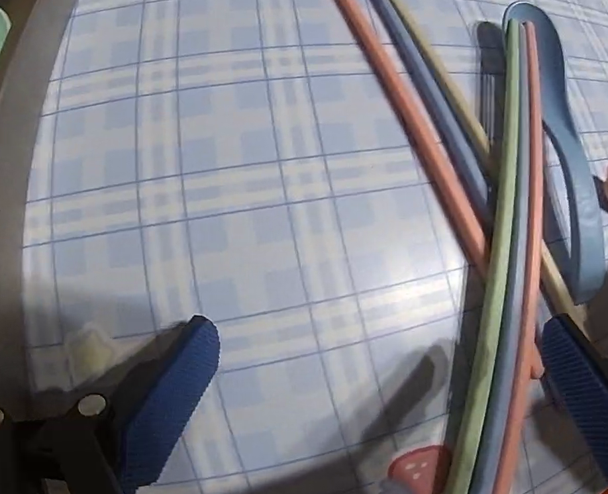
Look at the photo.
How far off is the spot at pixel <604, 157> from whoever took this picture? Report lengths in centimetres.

About 16.7 cm.

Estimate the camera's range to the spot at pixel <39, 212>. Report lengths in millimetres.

About 125 mm.

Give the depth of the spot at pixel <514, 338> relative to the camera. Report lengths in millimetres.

About 127 mm.

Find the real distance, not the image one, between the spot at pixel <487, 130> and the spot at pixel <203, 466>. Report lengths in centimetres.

About 17.1 cm.

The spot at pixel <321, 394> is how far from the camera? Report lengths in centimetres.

About 12.7 cm.

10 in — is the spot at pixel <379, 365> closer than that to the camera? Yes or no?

Yes.

